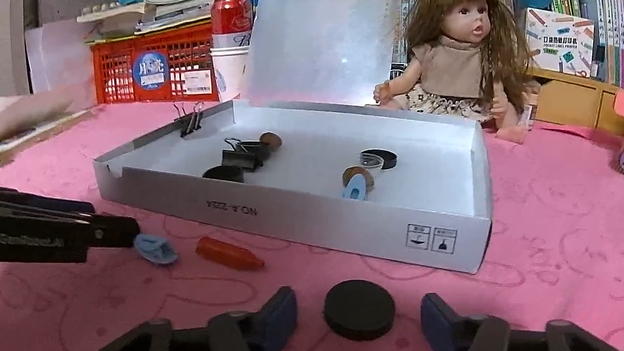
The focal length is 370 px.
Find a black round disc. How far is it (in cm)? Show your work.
Position in the image: (357, 308)
Endpoints: (324, 310), (395, 310)
Size in pixels = 395 - 324 = 71 px
Actual size ≈ 3.3 cm
Depth = focal length × actual size / size in pixels = 370 × 3.3 / 71 = 17.2 cm
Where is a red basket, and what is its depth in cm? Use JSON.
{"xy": [164, 66], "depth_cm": 61.2}
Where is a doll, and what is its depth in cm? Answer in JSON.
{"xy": [468, 66], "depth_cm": 46.1}
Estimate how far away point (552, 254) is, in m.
0.220
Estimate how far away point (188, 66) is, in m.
0.602
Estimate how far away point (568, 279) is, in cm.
19.8
